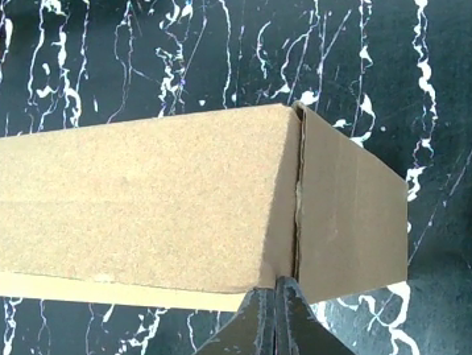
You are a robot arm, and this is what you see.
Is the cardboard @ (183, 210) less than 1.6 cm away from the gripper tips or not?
No

